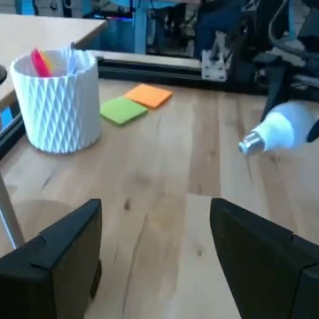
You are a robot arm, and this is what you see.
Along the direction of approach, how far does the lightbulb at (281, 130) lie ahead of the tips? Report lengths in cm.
I'd say 23.7 cm.
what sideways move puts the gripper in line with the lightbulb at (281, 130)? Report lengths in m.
That's 0.165 m right.
